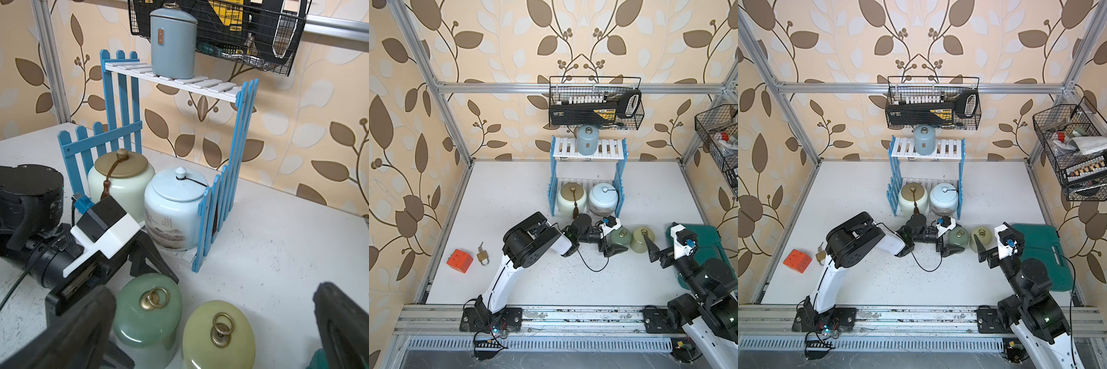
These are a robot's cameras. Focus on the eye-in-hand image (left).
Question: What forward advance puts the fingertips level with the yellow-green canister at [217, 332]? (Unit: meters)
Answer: 0.065

